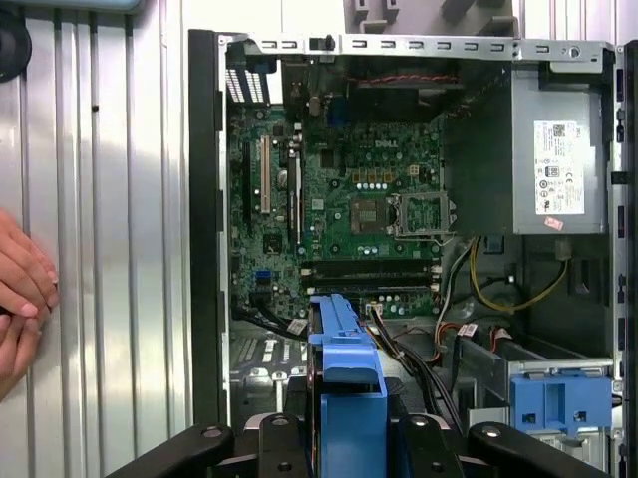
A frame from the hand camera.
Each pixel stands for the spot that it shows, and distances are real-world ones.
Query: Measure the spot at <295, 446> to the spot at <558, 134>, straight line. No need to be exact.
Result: 0.34 m.
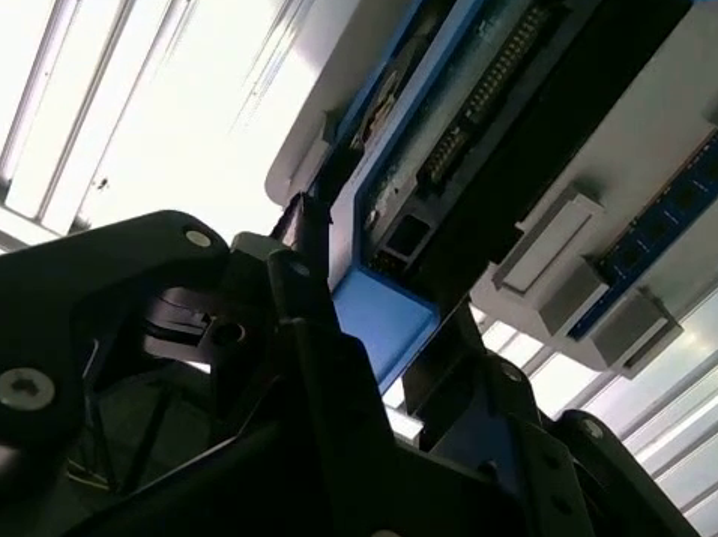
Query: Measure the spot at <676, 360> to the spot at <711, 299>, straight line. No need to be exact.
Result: 0.04 m.
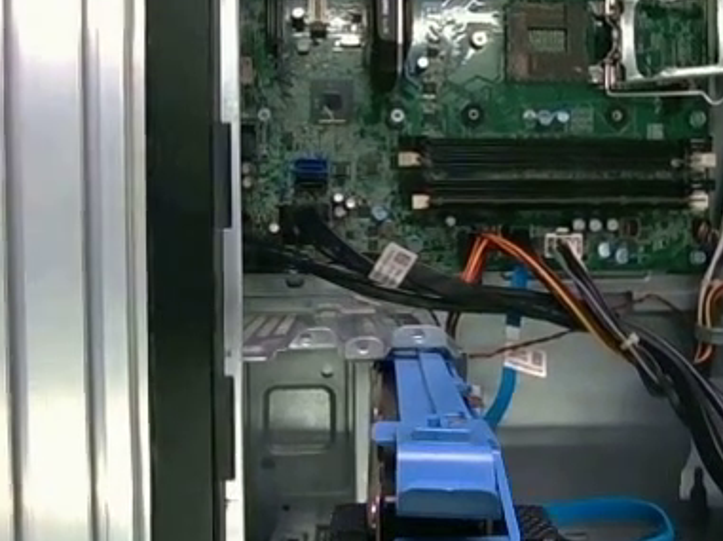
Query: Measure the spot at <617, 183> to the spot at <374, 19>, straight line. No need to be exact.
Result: 0.15 m.
